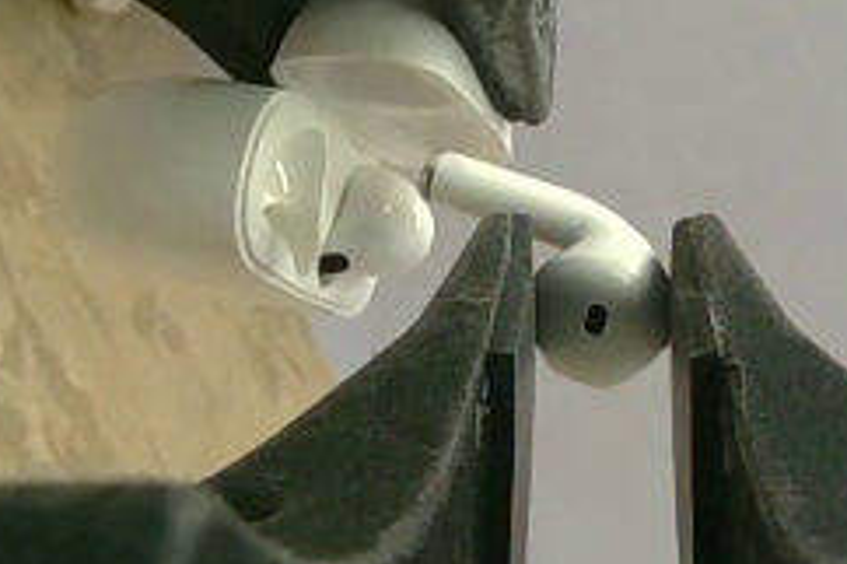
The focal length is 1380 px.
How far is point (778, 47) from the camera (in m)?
0.585
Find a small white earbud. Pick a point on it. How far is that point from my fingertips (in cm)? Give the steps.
Where the fingertips would meet: pixel (604, 242), depth ≈ 15.0 cm
Small white earbud: pixel (386, 225), depth ≈ 16.6 cm
Ahead = object depth - fingertip depth = 16.6 - 15.0 = 1.6 cm
Right of the fingertips ≈ -2.6 cm
Down from the fingertips ≈ 0.0 cm
Distance = √(ahead² + right² + down²) = √(1.6² + (-2.6)² + 0.0²) = 3.1 cm
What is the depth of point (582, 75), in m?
0.596
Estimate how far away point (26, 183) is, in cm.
43.2
